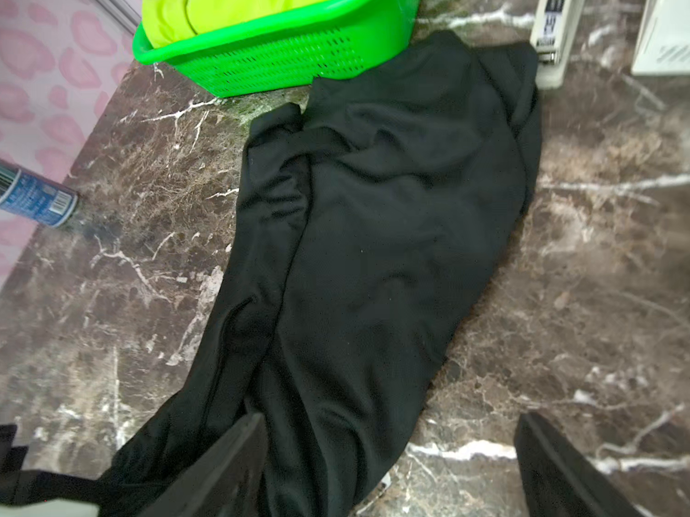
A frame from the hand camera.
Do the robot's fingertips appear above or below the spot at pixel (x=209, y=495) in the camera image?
above

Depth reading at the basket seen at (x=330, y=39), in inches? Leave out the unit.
11.8

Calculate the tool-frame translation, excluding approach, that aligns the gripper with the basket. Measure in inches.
2.3 left; 5.1 up

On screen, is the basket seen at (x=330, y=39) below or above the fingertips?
above

